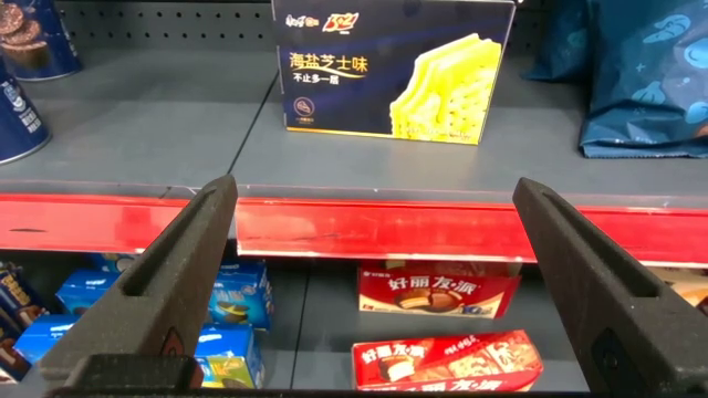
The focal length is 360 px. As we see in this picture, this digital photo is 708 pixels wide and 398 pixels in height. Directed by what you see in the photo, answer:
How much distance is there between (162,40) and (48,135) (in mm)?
252

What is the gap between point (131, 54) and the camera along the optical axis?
474 millimetres

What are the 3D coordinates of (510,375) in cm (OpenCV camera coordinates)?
(20.2, 22.8, 46.0)

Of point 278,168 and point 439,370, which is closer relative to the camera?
point 278,168

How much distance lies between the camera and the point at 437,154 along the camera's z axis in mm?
302

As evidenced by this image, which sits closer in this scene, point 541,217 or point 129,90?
point 541,217

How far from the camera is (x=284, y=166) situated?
0.280 meters

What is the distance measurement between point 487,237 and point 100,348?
240mm

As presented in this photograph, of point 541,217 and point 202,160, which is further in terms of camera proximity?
point 202,160

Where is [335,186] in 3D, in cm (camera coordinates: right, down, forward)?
(-1.2, -0.8, 25.7)

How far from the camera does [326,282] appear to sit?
676 mm

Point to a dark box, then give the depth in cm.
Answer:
[394, 72], 30.4 cm

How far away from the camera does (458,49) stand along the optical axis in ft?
0.970

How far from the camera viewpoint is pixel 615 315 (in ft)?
0.250

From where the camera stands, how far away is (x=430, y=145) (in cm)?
31.5

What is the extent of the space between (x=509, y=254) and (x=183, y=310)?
0.237m

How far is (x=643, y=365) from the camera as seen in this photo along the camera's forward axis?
0.224ft

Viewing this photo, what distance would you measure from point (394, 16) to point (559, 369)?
585mm
